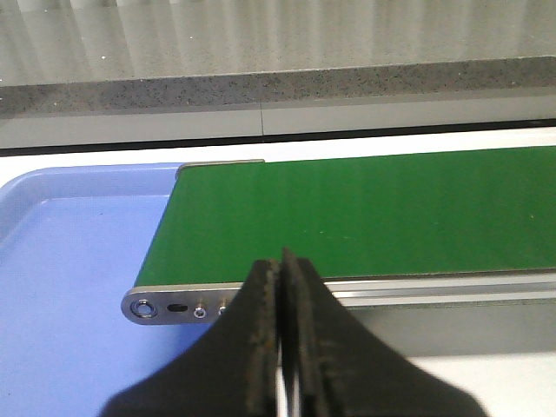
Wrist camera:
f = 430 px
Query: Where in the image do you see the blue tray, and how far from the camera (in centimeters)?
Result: x=70, y=287, 35.5 cm
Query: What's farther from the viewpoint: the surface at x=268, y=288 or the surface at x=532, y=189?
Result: The surface at x=532, y=189
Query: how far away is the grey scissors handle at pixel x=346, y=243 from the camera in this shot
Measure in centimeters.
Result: Can't see any grey scissors handle
